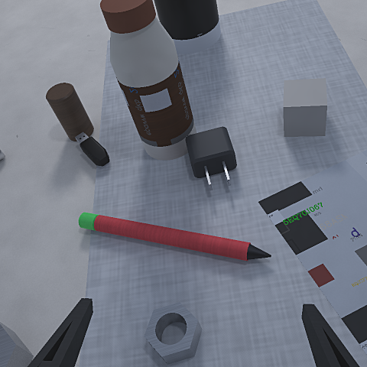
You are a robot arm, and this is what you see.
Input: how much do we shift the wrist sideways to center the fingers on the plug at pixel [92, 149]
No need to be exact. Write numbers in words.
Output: left: eight centimetres
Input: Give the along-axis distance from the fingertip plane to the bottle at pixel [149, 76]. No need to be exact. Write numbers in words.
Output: sixteen centimetres
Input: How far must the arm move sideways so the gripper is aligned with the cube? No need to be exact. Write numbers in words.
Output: right: seven centimetres
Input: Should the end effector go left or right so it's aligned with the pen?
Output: left
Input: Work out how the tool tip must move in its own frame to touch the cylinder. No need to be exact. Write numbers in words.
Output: left: ten centimetres, up: two centimetres, forward: twenty-two centimetres
